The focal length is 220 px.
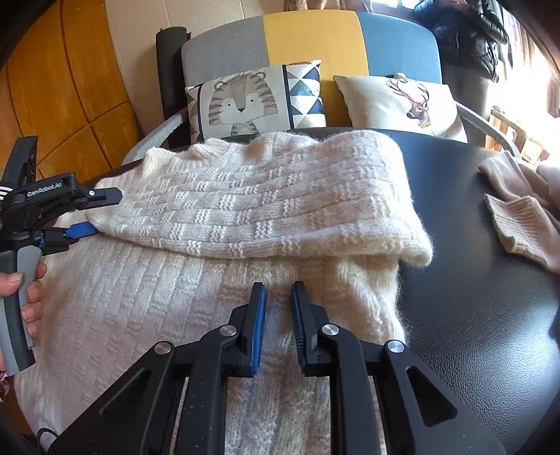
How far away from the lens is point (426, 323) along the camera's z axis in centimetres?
10.4

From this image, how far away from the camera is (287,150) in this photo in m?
0.208

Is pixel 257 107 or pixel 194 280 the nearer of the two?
pixel 194 280

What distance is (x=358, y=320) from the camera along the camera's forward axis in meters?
0.101

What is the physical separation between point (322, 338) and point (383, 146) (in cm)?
15.5

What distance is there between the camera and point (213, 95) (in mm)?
634

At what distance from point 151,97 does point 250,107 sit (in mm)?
857

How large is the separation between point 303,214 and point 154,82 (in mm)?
1361

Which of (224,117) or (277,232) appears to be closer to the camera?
(277,232)

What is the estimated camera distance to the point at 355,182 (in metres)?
0.139

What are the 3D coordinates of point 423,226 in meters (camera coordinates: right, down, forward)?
(0.128, -0.004, 0.155)

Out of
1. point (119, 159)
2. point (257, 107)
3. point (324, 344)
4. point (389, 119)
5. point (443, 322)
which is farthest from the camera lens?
point (119, 159)

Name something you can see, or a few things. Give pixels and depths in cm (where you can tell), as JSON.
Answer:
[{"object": "tiger cushion", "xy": [245, 102], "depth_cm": 62.7}, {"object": "pinkish knitted garment", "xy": [518, 224]}, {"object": "black table", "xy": [473, 280]}, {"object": "cream knitted sweater", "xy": [140, 298], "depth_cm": 13.3}, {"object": "deer cushion", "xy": [403, 102], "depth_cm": 52.7}]

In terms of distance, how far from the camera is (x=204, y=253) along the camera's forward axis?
0.475ft

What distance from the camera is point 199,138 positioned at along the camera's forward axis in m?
0.697

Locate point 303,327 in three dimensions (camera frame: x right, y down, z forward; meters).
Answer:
(0.011, 0.038, 0.079)

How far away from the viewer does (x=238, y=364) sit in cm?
6.1

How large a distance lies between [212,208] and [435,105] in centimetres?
85.0
